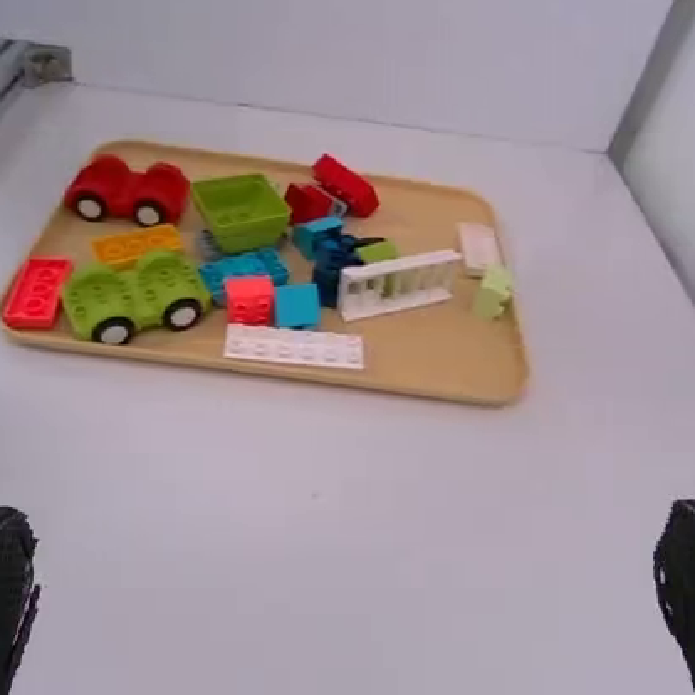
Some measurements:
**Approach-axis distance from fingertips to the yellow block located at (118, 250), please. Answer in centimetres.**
38.6 cm.

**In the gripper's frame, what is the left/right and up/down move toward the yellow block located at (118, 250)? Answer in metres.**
Left 0.172 m, down 0.108 m.

